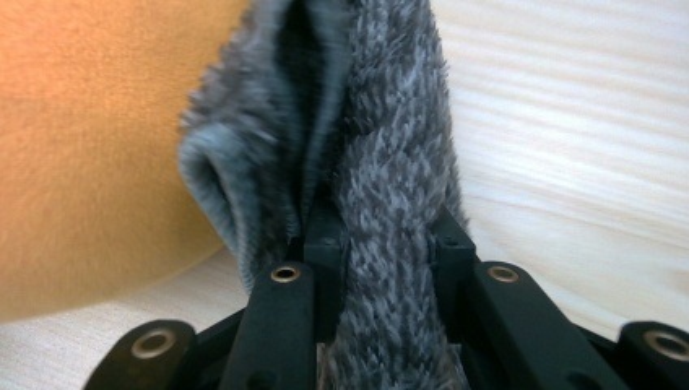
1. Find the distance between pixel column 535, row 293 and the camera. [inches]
2.6
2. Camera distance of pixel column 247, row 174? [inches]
3.3
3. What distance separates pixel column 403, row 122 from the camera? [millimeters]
78
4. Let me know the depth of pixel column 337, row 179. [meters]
0.085
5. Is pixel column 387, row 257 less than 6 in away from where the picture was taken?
yep
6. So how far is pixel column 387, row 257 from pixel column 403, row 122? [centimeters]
3.0
